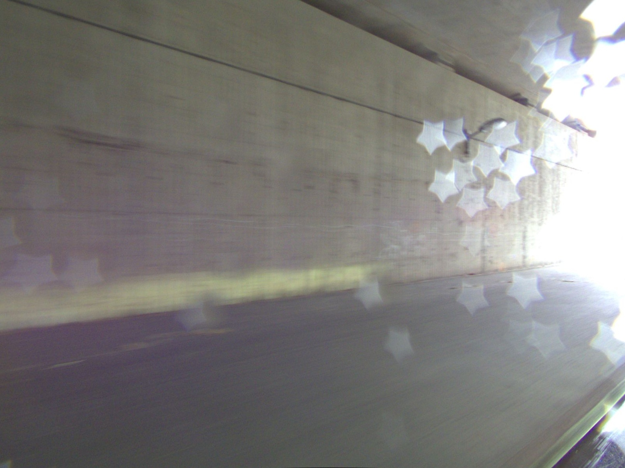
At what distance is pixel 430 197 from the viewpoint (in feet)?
32.0

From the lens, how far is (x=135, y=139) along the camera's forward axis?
18.1 feet

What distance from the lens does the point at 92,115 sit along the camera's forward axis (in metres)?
5.20

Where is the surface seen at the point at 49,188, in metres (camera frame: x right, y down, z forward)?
(-3.24, -0.54, 4.95)

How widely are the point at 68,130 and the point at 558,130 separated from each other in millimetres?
16278

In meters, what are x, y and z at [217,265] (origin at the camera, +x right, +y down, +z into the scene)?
(-1.52, 0.48, 6.31)

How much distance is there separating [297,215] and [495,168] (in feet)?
25.0

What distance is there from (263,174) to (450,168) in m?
5.80

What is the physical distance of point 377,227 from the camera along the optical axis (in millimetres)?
8593

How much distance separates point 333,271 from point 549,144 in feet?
37.4

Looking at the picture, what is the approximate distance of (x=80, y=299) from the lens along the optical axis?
5.20 metres

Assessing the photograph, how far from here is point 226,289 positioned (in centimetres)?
641

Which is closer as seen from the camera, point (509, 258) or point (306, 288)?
point (306, 288)

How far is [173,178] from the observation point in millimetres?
5852

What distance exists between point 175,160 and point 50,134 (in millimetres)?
1529

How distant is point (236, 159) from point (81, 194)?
2.27m

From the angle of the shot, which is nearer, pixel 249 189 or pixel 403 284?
pixel 249 189

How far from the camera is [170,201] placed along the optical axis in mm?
5864

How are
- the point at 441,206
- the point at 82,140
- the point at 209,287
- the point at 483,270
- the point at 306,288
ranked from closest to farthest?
the point at 82,140
the point at 209,287
the point at 306,288
the point at 441,206
the point at 483,270

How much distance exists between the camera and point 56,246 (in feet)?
16.5

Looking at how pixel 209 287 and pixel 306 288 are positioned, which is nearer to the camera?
pixel 209 287

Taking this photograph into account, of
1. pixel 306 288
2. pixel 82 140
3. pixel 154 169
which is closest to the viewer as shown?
pixel 82 140

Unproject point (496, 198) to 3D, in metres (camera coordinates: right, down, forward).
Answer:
(5.79, -1.07, 11.88)
